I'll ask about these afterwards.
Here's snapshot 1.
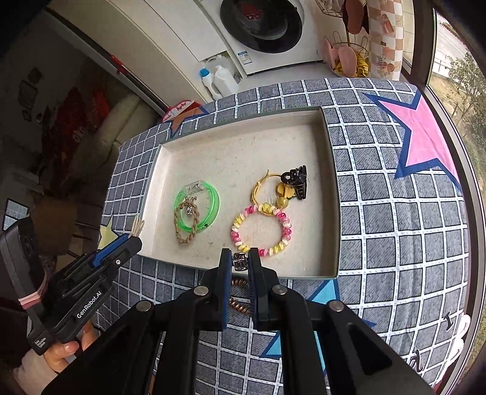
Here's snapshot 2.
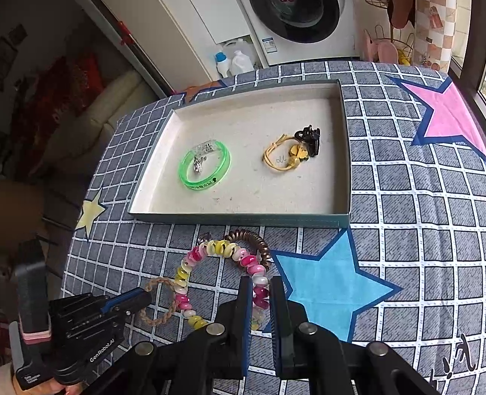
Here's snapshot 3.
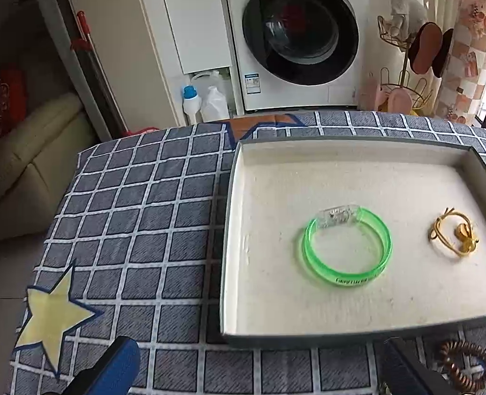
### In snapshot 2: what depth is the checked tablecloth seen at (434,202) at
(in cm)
19.1 cm

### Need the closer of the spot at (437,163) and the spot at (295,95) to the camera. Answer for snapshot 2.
the spot at (437,163)

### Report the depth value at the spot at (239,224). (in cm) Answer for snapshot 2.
26.5 cm

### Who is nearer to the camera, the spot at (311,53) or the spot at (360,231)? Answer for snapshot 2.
the spot at (360,231)

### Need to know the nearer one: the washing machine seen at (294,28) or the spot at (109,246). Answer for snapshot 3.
the spot at (109,246)

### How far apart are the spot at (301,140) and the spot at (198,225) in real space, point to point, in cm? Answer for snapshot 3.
14.2 cm

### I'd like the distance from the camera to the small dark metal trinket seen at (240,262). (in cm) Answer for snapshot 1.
12.9 cm

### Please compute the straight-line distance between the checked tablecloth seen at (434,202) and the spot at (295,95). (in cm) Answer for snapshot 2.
24.5 cm

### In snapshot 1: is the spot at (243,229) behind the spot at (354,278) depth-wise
yes

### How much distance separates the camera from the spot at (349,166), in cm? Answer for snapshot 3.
31.4 cm

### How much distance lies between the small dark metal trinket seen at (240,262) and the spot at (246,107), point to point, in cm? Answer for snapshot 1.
28.0 cm

